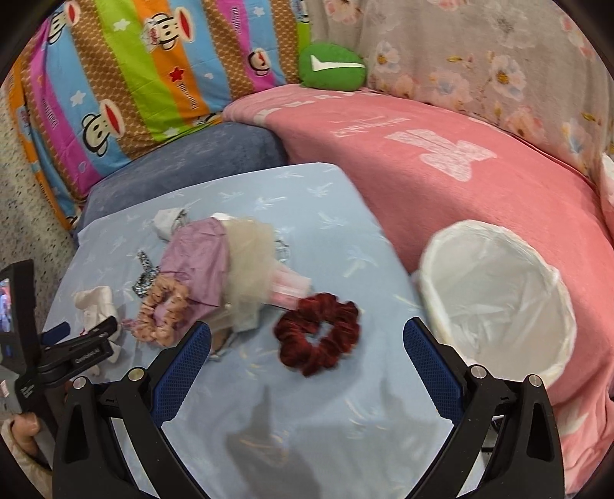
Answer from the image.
* **range the spot at pixel <147, 89> to the spot at pixel <368, 179> (inches):** 34.6
* **closer to camera (the spot at pixel <205, 427> vs the spot at pixel <501, 182>):** spot at pixel <205, 427>
* **3D distance between the spot at pixel <501, 182> and the spot at pixel <329, 216> (inches):** 14.3
* **3D dist the spot at pixel <137, 244> to the spot at pixel <495, 182> (inches):** 27.2
